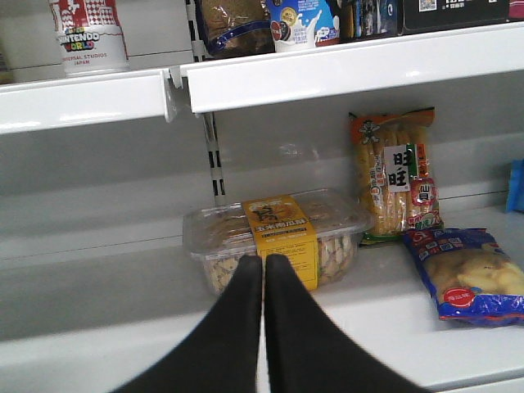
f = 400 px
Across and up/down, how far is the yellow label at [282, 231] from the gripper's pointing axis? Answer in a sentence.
To center the yellow label at [282, 231] on the tool axis, the gripper moves 2.8 centimeters right and 16.0 centimeters down.
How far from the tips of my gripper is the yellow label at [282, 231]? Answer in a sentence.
From the fingertips, the distance to the yellow label at [282, 231] comes to 36.9 centimeters.
